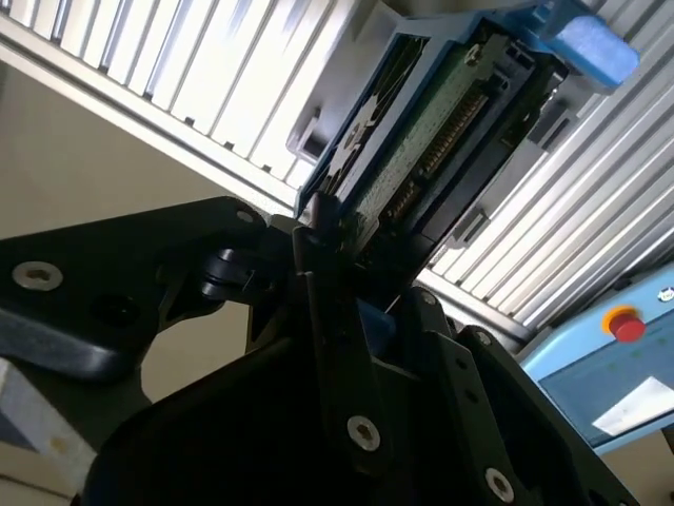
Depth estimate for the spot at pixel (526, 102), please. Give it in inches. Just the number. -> 4.3
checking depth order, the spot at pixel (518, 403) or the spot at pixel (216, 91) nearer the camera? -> spot at pixel (518, 403)
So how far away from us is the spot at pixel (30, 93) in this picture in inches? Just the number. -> 14.9
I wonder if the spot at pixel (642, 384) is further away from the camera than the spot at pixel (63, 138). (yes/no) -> yes
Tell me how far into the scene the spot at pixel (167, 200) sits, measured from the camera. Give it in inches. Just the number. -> 17.0
